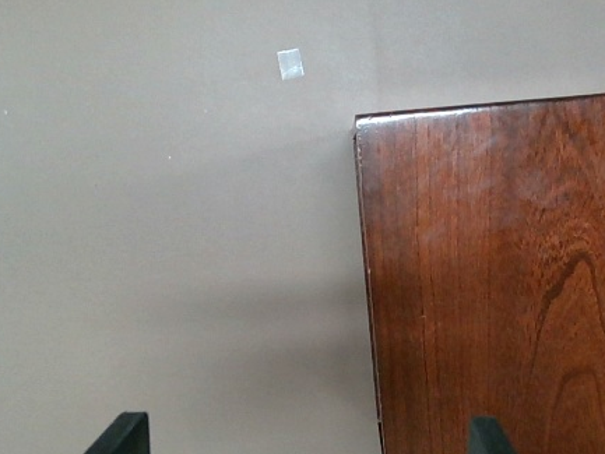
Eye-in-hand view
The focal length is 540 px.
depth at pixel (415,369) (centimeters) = 40.0
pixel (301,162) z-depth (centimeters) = 59.4
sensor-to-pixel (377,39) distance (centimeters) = 57.2
